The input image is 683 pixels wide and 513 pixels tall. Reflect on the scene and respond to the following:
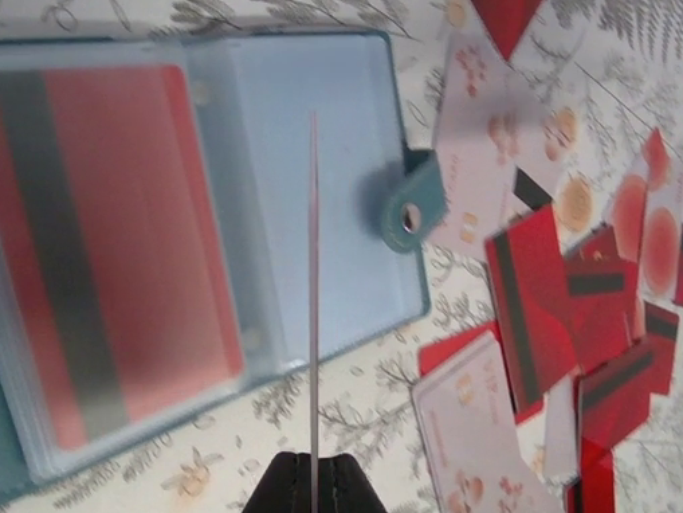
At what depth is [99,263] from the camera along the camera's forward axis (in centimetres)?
13.4

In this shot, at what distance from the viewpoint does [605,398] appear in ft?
1.063

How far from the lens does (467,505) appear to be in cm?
24.9

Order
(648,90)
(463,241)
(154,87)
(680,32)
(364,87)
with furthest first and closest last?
(680,32) > (648,90) > (463,241) > (364,87) > (154,87)

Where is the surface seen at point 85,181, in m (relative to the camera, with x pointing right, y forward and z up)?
(-0.060, 0.132, 0.017)

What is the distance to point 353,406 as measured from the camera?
207 millimetres

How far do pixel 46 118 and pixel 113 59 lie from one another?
0.074 ft

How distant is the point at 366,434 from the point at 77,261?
0.124 metres

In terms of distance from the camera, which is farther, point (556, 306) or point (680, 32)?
point (680, 32)

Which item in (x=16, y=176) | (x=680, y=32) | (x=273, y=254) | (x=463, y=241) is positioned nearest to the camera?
(x=16, y=176)

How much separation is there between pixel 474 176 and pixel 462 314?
0.189ft

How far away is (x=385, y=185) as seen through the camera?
0.196 metres

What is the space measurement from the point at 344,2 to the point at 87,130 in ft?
0.348

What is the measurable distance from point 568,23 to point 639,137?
9.3 cm

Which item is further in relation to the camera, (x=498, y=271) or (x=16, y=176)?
(x=498, y=271)

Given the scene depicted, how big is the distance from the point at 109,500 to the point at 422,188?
13.4cm

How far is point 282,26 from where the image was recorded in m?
0.183

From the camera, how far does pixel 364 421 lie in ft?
0.689

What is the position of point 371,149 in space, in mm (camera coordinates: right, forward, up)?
(9, 191, 35)

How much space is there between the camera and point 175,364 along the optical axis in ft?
0.486

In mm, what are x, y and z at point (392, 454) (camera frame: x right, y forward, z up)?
(19, 220, -75)

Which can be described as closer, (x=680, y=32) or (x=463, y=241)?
(x=463, y=241)

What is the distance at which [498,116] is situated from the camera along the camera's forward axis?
25.5cm
